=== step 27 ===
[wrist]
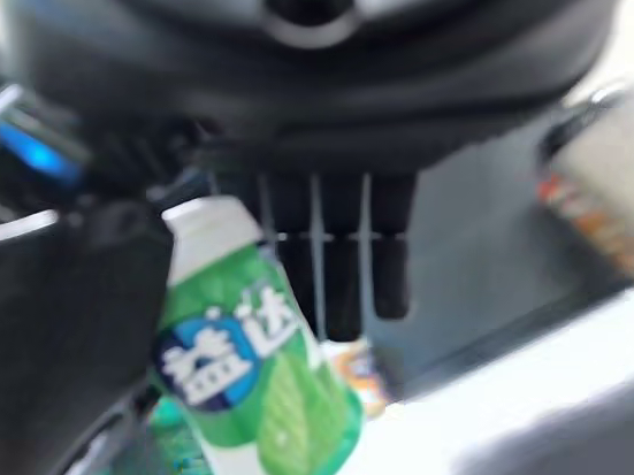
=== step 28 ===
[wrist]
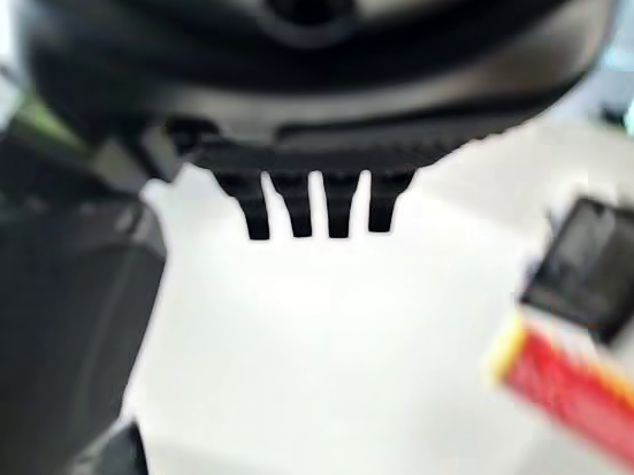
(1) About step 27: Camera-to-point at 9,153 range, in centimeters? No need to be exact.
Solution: 6
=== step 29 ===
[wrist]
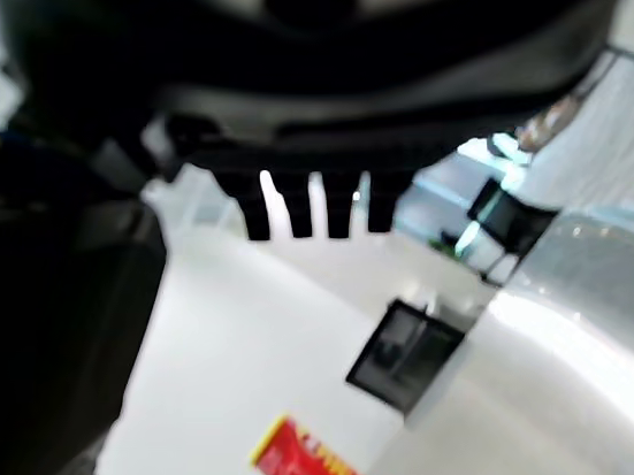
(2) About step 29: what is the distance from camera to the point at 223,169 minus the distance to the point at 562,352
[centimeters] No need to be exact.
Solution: -30
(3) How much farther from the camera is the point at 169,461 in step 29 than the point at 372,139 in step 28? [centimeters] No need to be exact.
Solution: 94
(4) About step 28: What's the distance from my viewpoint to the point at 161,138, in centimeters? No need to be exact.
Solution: 6
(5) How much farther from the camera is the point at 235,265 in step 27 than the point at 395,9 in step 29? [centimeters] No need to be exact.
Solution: 3
